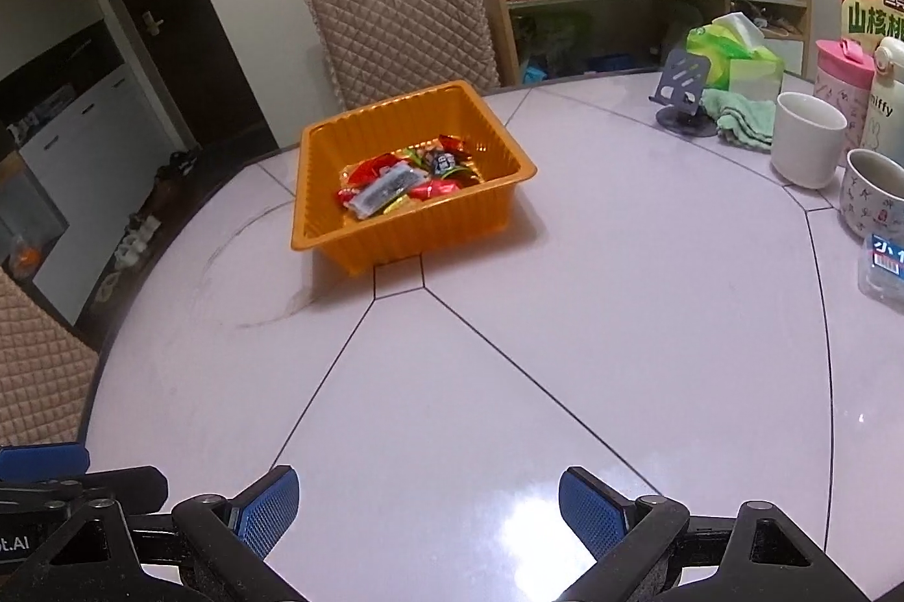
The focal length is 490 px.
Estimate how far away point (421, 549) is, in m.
0.28
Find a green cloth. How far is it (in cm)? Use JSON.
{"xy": [745, 123], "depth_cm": 43.2}
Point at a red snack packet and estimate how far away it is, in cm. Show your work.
Pixel: (366, 170)
Edges: (348, 185), (392, 153)
Size in pixels = √((392 - 348)² + (185 - 153)²) = 54 px
True size ≈ 6.3 cm
Distance = focal length × true size / size in pixels = 490 × 6.3 / 54 = 57.2 cm
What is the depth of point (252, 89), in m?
1.32
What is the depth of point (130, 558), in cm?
6.2
